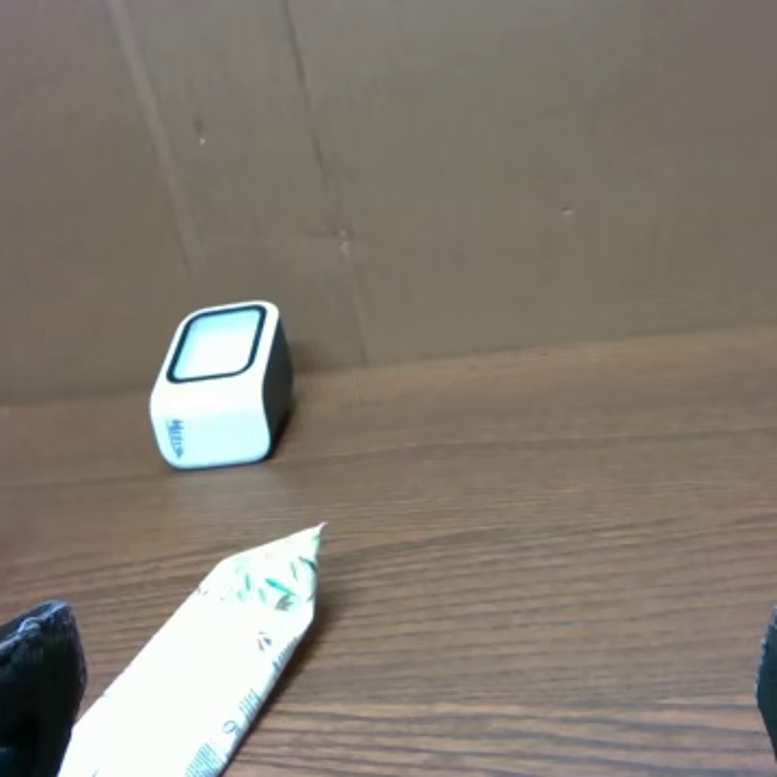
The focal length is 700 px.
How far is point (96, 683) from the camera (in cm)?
35.3
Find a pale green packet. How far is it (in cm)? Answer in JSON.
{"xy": [167, 724], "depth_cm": 28.0}
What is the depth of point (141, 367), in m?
0.702
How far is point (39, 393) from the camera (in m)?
0.738
